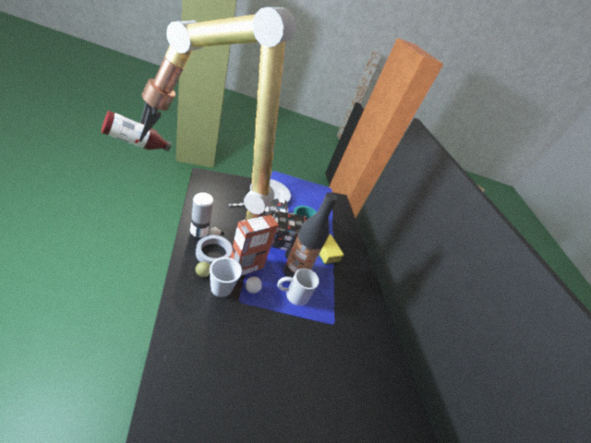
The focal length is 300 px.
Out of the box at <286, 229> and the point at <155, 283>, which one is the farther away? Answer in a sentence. Of the box at <286, 229> and the point at <155, 283>, the one with the larger depth is the point at <155, 283>.
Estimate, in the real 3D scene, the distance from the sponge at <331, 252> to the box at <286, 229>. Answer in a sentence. The distance separating the sponge at <331, 252> and the box at <286, 229> is roughly 16.6 cm.
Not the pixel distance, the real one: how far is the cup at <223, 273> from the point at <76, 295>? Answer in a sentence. Measured point to point, the cup at <223, 273> and the point at <76, 295> are 118.7 cm apart.
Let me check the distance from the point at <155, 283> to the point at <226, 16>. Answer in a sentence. The segment joining the point at <155, 283> and the point at <226, 16> has a length of 167.6 cm.
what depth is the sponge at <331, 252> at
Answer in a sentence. The distance between the lens and the sponge at <331, 252> is 96.7 cm.
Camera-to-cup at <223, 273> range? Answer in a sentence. The distance from the camera to the cup at <223, 273> comes out to 80.6 cm.
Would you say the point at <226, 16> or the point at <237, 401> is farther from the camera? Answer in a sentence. Comparing how far the point at <226, 16> and the point at <237, 401> are from the camera, the farther is the point at <226, 16>.
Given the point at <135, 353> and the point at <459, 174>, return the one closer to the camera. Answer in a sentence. Of the point at <135, 353> and the point at <459, 174>, the camera is closer to the point at <459, 174>.
